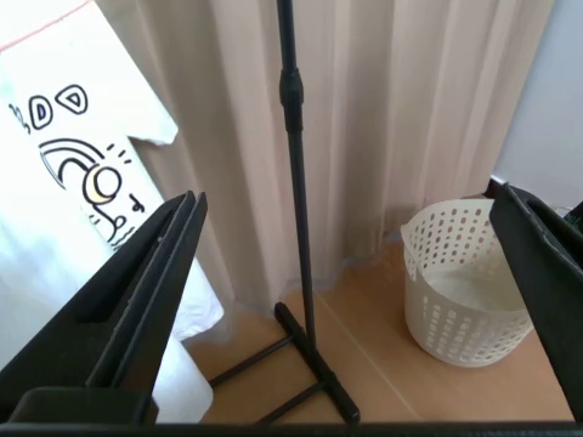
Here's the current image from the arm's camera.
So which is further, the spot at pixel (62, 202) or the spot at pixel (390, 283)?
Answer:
the spot at pixel (390, 283)
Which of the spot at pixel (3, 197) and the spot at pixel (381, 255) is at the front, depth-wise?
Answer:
the spot at pixel (3, 197)
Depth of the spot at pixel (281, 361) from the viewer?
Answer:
around 45.1 inches
